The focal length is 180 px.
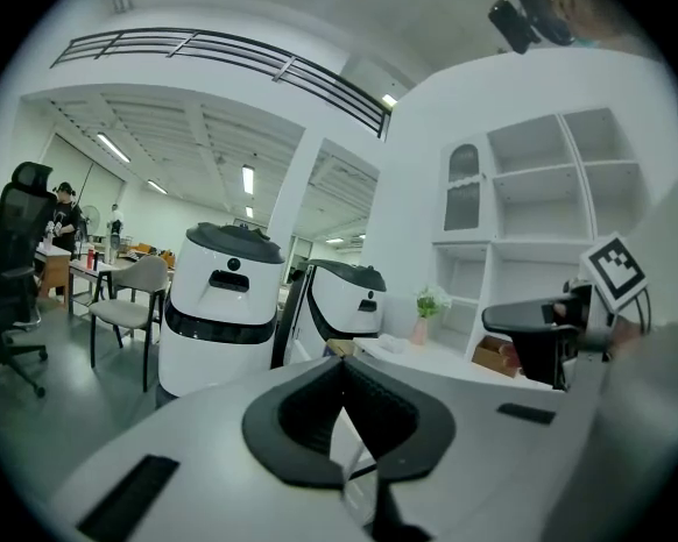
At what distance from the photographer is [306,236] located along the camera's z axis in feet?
15.798

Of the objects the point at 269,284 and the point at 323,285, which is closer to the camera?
the point at 269,284

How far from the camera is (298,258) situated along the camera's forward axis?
4734 millimetres

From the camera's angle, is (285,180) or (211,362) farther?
(285,180)

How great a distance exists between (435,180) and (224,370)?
1.764 m

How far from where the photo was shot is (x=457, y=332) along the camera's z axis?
0.800 meters

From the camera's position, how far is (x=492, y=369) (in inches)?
19.25

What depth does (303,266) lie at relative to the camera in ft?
4.102

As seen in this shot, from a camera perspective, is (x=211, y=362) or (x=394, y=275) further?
(x=394, y=275)

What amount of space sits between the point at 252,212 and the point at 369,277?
4428 mm

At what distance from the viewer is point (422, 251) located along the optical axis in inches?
45.60

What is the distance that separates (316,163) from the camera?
7.822ft

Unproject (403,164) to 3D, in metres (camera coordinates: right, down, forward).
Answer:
(0.639, -1.070, 1.543)

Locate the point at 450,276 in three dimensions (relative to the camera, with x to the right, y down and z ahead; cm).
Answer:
(62.1, 2.7, 88.1)

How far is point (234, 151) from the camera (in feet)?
7.306

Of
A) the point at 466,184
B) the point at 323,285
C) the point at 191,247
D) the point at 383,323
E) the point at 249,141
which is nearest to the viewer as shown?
the point at 191,247

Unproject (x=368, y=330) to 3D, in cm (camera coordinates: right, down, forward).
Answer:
(19.3, 39.1, 109.5)

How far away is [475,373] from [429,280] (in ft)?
1.568

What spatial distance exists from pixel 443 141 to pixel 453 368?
5.290ft

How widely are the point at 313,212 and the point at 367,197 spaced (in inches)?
66.81

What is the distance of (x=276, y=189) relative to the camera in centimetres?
330.0

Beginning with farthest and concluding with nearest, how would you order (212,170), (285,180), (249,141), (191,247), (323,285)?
(212,170), (249,141), (285,180), (323,285), (191,247)

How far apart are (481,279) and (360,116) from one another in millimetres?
2460
